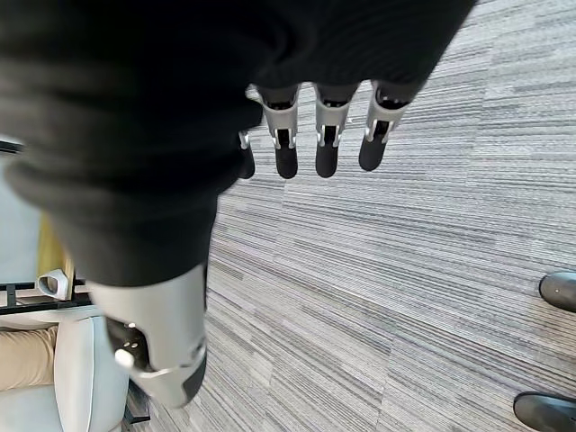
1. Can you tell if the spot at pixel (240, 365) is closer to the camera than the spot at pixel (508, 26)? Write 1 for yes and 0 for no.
0
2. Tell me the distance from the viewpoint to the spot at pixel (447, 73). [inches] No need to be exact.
23
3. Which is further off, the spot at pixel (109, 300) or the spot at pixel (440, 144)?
spot at pixel (440, 144)
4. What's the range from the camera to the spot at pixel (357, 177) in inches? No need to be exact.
28
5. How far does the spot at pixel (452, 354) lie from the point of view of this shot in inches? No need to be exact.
21
